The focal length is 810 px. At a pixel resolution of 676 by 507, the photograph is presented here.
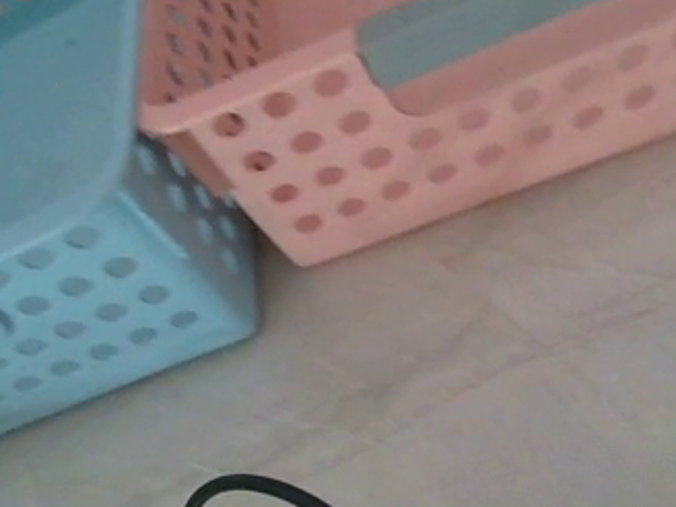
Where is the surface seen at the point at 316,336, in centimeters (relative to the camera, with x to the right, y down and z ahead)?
(-0.7, 2.6, 25.5)

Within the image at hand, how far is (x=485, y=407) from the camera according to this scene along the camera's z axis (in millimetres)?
215

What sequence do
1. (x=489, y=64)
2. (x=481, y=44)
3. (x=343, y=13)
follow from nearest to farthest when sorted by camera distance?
(x=481, y=44), (x=489, y=64), (x=343, y=13)

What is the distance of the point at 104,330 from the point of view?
24.5 cm

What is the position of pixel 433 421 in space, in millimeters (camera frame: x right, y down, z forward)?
(26, 46, 219)

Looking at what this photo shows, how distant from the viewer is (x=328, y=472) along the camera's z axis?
224mm

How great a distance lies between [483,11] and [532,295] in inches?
3.29

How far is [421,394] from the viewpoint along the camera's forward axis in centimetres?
22.6

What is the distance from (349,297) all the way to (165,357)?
2.44 inches

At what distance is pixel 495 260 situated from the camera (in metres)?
0.24

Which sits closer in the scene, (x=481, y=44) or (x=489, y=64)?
(x=481, y=44)

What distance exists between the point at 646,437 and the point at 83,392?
0.586 ft

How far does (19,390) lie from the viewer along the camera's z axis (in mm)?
264

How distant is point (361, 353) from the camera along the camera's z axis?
0.24 meters

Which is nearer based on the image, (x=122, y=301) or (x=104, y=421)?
(x=122, y=301)

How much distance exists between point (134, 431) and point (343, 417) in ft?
0.25

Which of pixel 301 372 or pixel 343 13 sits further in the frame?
pixel 343 13

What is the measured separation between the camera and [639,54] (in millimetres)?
210

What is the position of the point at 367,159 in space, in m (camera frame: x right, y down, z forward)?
(0.009, -0.026, 0.229)

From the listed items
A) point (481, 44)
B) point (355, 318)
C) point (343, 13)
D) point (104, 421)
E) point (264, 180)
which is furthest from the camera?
point (343, 13)

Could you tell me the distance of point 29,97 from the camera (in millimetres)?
422

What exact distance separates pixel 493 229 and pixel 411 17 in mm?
84

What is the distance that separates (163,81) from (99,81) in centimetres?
18.3
